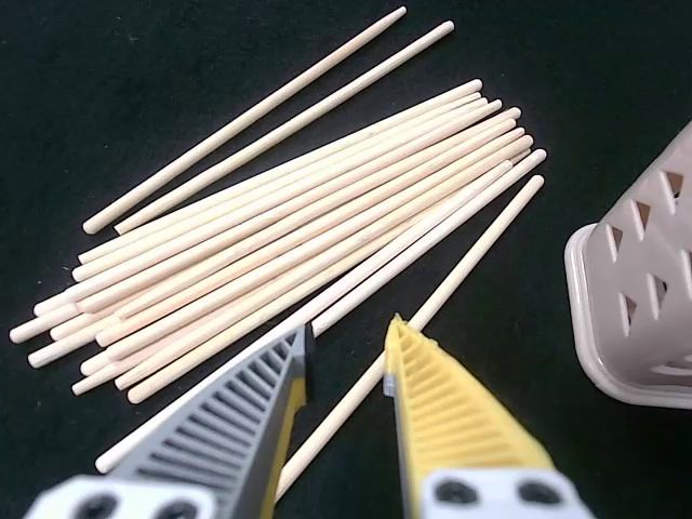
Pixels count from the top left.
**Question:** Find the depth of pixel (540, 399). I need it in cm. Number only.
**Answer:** 17.4

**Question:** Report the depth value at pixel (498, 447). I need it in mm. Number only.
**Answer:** 86

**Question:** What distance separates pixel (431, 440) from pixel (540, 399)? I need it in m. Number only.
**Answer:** 0.101

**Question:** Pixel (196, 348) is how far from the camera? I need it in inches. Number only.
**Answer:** 7.0

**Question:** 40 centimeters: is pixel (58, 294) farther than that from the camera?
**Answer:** no

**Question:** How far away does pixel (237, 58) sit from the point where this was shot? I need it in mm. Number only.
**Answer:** 243

